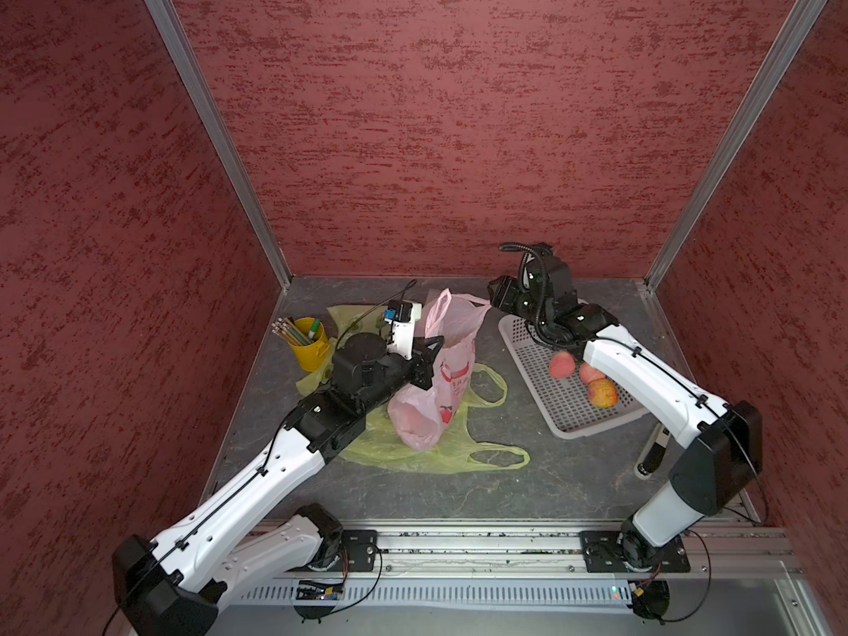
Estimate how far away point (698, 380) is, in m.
1.059
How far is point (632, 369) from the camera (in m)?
0.516
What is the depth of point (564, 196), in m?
1.031
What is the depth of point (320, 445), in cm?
48.3
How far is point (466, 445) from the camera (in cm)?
86.9
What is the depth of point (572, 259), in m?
1.201
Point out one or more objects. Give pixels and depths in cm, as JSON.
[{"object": "yellow pencil cup", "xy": [312, 355], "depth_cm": 95.5}]
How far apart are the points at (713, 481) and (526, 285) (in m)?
0.412
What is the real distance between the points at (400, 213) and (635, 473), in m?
0.870
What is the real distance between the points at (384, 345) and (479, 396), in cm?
47.8
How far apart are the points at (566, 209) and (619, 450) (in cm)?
63.4
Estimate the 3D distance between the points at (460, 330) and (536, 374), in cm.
25.0
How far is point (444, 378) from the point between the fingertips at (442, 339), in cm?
8.2
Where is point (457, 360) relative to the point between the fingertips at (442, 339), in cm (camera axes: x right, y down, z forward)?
2.7, 4.6, 7.0
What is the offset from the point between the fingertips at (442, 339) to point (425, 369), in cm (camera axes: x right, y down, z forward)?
-2.5, 4.1, -9.7
